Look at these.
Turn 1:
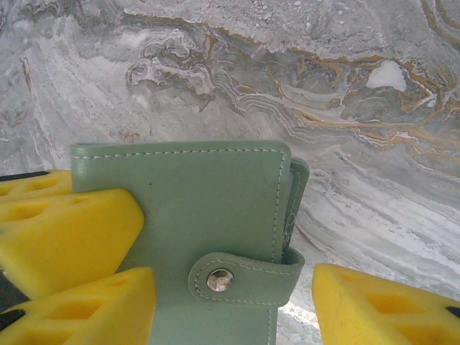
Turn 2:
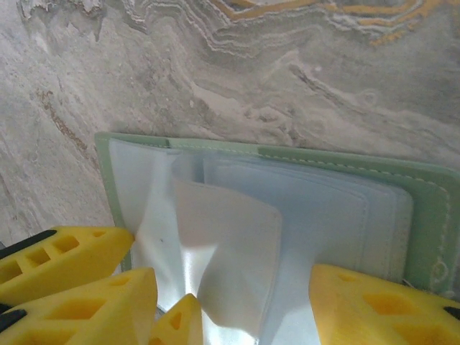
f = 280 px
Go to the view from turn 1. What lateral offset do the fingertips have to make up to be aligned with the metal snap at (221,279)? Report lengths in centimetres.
0.5 centimeters to the left
